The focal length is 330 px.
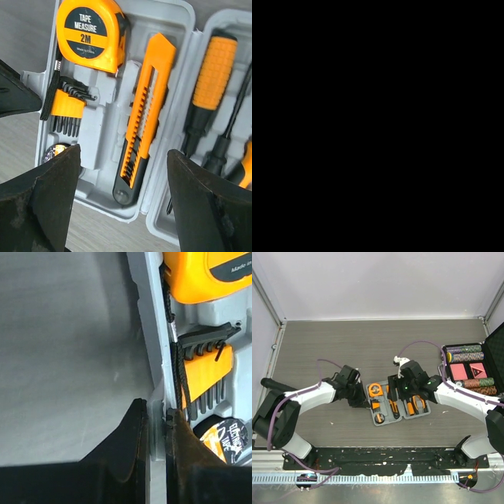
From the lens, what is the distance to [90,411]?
16.2 cm

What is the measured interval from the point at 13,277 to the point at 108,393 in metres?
0.069

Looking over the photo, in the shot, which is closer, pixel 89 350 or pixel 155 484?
pixel 89 350

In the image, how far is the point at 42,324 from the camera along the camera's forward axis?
127mm

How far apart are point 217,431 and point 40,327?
0.362 feet

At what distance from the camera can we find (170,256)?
103mm

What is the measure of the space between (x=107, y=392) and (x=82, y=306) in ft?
0.154

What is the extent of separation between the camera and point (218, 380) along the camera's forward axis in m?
0.162

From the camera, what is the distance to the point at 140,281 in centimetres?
11.3

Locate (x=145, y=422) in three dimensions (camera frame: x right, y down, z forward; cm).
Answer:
(0.7, 1.6, 12.0)

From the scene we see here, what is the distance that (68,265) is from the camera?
118mm

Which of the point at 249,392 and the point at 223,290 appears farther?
the point at 249,392

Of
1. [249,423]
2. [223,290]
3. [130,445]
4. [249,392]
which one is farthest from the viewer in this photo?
[249,423]

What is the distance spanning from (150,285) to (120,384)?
0.063 metres

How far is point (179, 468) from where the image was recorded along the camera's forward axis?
77 mm

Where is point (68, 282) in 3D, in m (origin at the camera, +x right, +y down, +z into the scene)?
(-0.020, -0.034, 0.121)

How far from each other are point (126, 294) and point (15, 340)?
46 millimetres

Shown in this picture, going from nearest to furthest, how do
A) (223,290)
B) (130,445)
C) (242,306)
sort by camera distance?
(130,445)
(223,290)
(242,306)

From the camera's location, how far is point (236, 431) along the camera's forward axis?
0.190m

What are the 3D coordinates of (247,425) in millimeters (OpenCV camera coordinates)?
(82, 32, 216)

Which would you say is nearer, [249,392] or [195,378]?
[195,378]

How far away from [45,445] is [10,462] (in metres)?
0.016

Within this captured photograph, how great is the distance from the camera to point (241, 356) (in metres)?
0.156
